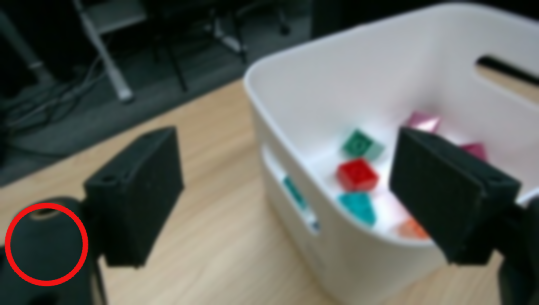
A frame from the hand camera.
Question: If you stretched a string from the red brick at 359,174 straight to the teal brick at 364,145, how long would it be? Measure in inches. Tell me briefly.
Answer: About 1.7 inches.

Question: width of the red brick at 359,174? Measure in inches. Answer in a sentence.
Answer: My estimate is 1.7 inches.

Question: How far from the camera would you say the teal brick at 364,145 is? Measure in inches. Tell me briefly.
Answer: Roughly 12.4 inches.

